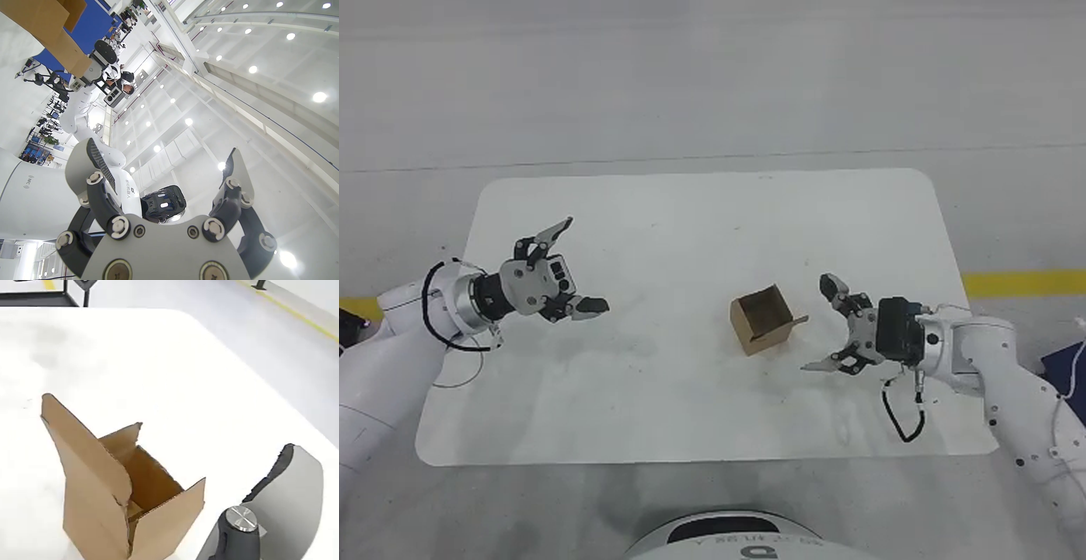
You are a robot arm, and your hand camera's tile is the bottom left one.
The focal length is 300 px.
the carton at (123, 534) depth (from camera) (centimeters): 18.8
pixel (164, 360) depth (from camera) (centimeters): 59.7
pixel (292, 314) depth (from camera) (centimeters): 349.1
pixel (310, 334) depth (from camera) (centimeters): 310.4
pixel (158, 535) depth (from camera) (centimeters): 22.3
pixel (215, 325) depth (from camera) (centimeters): 272.8
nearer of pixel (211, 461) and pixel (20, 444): pixel (20, 444)
